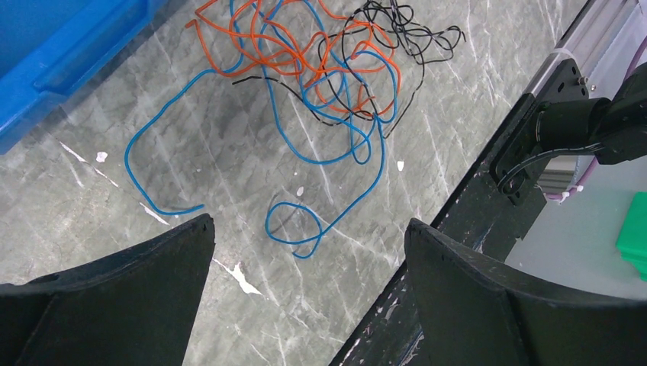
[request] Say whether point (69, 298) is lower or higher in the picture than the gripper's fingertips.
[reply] lower
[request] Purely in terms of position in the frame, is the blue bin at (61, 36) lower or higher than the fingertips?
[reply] higher
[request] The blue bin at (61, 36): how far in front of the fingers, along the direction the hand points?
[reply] roughly 7.0 centimetres
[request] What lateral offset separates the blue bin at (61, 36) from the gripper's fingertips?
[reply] left 11.9 centimetres
